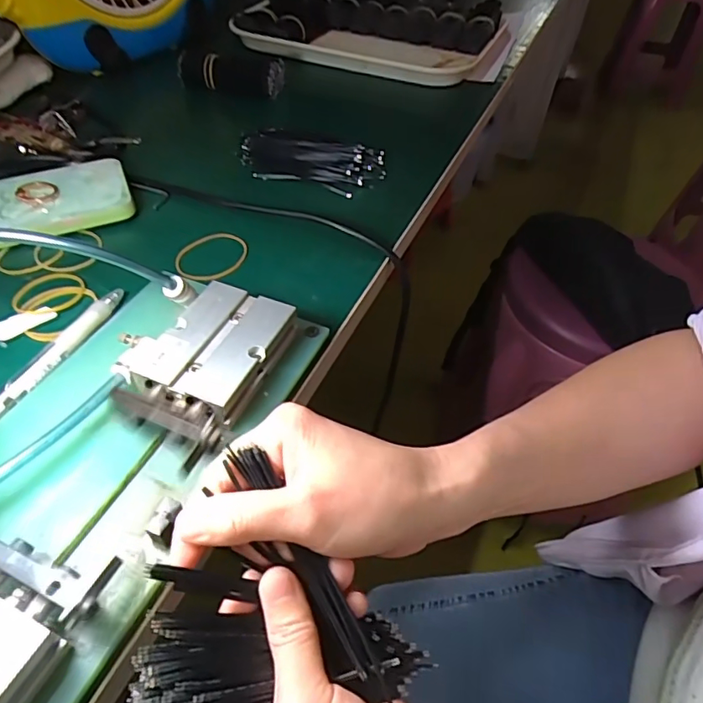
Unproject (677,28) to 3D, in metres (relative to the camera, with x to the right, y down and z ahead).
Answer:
(1.271, -1.262, 2.042)

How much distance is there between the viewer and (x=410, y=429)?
1.09 meters

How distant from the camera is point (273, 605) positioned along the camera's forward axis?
203 mm

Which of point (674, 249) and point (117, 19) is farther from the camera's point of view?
point (674, 249)

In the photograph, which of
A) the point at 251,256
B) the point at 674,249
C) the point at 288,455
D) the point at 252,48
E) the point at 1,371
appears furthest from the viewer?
the point at 674,249

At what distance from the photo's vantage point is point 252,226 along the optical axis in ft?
1.25

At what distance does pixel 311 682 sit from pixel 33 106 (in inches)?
22.43

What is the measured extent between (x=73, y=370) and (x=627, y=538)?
0.37m

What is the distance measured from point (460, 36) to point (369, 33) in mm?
111

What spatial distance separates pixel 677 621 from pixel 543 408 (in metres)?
0.22

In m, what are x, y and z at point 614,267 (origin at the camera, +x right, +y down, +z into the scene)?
(0.339, -0.109, 0.675)

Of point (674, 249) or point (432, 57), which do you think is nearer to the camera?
point (432, 57)

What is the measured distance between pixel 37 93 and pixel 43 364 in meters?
0.38

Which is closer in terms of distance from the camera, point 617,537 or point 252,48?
point 617,537

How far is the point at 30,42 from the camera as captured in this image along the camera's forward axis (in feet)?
1.66

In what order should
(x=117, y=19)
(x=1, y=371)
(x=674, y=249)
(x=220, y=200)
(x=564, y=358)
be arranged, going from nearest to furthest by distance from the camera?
1. (x=1, y=371)
2. (x=220, y=200)
3. (x=117, y=19)
4. (x=564, y=358)
5. (x=674, y=249)

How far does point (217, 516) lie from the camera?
20.2 cm

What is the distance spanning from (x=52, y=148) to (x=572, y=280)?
0.59 m

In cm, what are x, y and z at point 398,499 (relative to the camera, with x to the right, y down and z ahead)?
(1.8, 5.9, 20.7)

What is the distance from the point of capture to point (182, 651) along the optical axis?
7.71 inches

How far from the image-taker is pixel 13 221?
364mm

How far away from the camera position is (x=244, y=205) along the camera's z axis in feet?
1.29

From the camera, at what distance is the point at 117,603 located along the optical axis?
8.10 inches
